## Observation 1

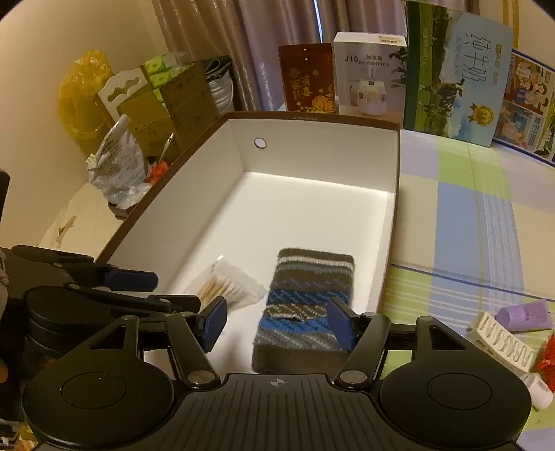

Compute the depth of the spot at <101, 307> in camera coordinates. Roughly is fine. 10 centimetres.
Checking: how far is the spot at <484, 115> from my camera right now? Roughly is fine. 33 centimetres.
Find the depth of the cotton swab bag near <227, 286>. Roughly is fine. 28 centimetres.
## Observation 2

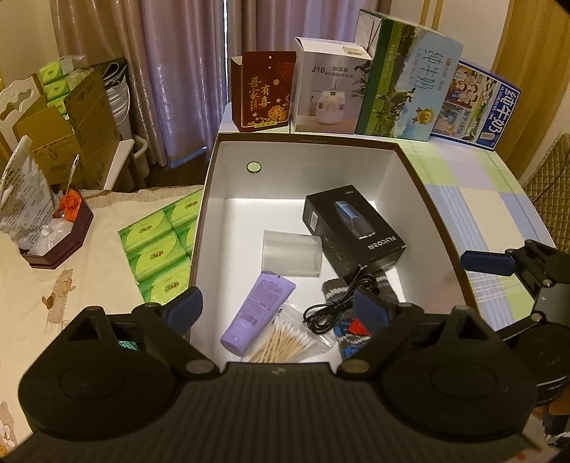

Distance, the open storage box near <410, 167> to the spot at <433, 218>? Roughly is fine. 8 centimetres.
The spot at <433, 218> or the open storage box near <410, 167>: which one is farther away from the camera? The open storage box near <410, 167>.
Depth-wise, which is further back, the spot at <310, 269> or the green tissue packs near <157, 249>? The green tissue packs near <157, 249>.
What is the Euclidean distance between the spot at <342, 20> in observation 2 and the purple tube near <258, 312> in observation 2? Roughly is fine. 142 centimetres.
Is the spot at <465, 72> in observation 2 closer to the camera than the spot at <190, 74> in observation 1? Yes.
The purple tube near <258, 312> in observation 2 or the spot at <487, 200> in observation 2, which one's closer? The purple tube near <258, 312> in observation 2.
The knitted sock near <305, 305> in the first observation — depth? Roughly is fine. 25 centimetres.
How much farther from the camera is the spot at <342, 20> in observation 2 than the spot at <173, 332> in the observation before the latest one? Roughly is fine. 96 centimetres.
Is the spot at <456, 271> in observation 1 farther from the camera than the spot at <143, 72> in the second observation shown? No.
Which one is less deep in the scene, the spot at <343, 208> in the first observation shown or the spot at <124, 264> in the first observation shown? The spot at <124, 264> in the first observation shown.
